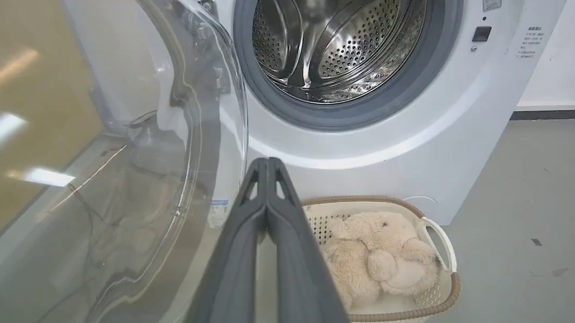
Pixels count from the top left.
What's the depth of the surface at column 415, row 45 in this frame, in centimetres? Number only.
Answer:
44
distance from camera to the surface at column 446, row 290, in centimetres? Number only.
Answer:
45
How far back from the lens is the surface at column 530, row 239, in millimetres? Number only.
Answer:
675
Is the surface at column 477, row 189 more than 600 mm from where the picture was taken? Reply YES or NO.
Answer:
YES.
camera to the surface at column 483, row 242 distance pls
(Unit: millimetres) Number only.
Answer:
673
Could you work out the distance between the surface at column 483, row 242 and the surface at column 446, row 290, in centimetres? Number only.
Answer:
32
